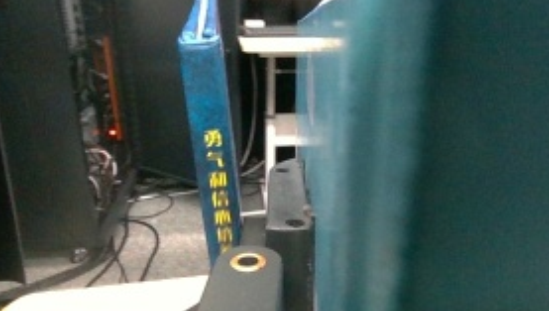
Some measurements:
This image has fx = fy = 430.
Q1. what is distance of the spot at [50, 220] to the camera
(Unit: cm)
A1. The spot at [50, 220] sits about 144.9 cm away.

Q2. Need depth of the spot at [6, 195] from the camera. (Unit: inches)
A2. 46.2 in.

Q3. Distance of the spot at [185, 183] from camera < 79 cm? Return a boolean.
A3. false

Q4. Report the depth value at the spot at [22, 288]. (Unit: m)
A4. Roughly 1.378 m from the viewpoint.

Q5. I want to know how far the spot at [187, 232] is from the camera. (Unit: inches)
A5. Maybe 67.8 in.

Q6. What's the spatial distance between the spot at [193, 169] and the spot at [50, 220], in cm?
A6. Somewhere around 59.7 cm.

